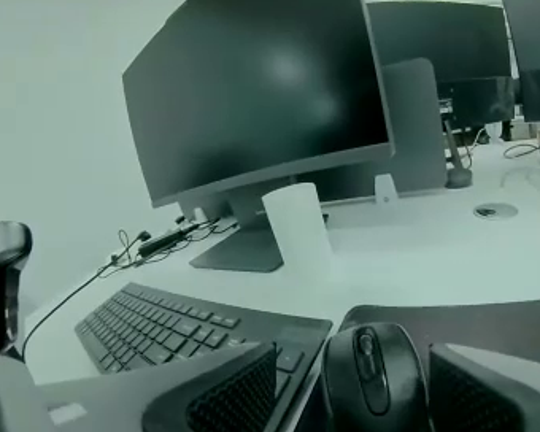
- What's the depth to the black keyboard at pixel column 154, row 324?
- approximately 26.0 cm
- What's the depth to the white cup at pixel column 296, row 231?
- approximately 26.3 cm
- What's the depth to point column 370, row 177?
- approximately 42.8 cm
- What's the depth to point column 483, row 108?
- approximately 46.3 cm
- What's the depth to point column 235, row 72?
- approximately 30.9 cm
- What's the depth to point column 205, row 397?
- approximately 6.8 cm
